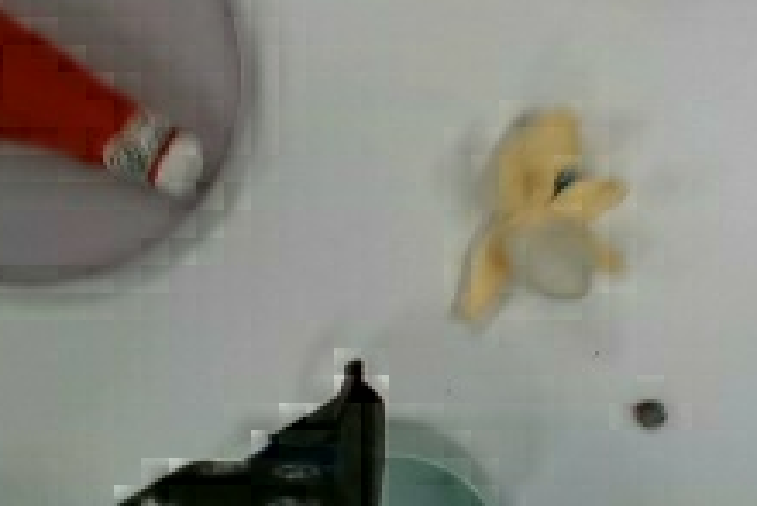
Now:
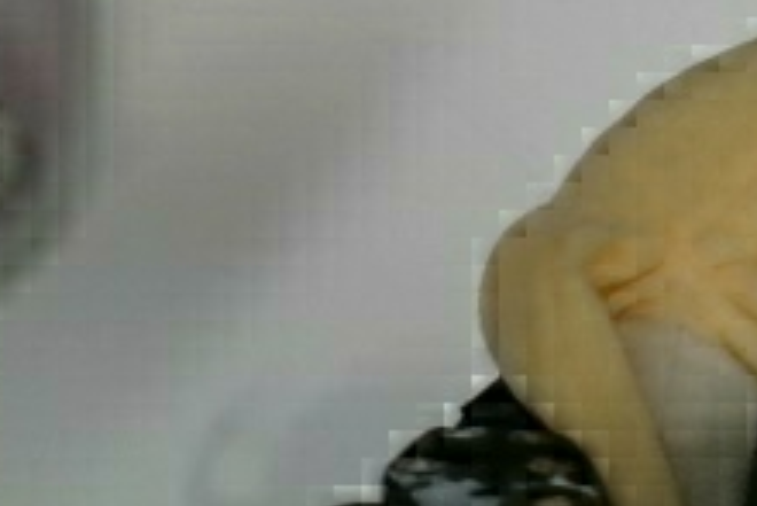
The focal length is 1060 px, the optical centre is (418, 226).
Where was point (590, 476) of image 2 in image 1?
on the gripper
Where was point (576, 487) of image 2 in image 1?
on the gripper
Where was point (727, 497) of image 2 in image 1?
moved
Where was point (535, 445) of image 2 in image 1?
on the gripper
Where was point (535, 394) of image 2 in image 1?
on the gripper
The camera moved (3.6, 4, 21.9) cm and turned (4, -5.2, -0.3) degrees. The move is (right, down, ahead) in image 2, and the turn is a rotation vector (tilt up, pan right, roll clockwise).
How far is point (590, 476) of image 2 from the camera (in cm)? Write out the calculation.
In image 1: it moves with the camera, so can't triangulate
Estimated depth ≈ 12.9 cm
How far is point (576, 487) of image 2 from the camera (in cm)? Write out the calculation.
In image 1: it moves with the camera, so can't triangulate
Estimated depth ≈ 11.8 cm
